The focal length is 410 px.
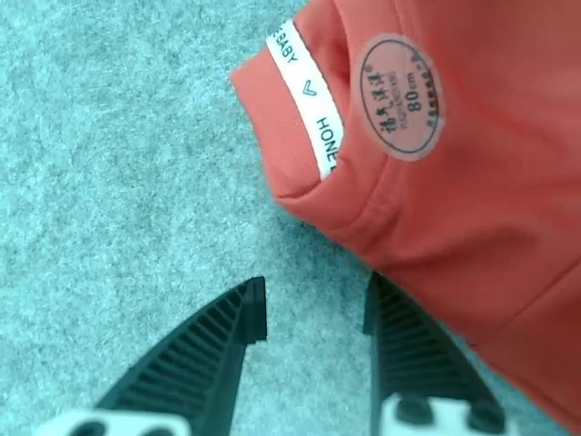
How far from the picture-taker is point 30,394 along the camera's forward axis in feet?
0.58

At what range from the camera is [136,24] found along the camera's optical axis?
0.563 ft

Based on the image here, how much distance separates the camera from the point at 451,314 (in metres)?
0.12

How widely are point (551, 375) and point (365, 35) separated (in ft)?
0.36

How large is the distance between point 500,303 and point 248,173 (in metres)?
0.09

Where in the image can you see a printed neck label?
(303,99)

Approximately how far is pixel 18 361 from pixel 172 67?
0.470 ft

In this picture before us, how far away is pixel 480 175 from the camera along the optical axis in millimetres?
115

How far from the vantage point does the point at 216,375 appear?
0.294 feet

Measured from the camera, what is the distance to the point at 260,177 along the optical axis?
0.15 m

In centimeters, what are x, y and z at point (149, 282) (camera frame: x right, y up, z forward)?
(-5.6, -2.6, 16.5)

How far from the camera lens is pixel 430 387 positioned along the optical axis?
81 mm

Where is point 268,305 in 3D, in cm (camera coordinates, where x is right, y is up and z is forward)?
(-0.8, -3.2, 15.2)

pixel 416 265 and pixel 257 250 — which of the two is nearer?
pixel 416 265

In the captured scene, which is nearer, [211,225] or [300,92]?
[300,92]

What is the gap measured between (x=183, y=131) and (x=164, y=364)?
10.0 centimetres

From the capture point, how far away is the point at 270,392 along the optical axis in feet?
0.49

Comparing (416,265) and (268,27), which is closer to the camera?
(416,265)
